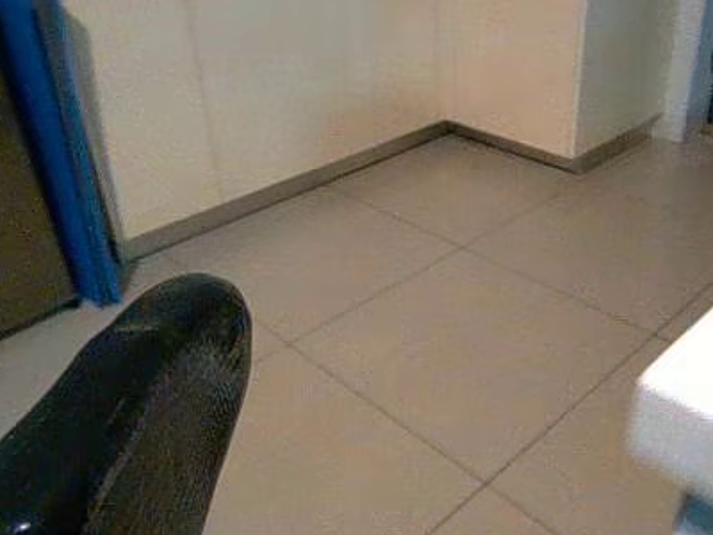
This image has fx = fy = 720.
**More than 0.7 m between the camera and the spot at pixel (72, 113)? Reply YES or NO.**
YES

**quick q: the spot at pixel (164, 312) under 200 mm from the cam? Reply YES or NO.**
YES

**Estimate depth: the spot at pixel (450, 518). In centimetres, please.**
Its depth is about 105.7 cm.

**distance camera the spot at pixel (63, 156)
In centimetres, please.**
It's roughly 142.2 cm from the lens.

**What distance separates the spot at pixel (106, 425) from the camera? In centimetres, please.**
6.9 cm from the camera.

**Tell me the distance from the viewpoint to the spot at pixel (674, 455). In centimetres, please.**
I'd estimate 21.8 cm.

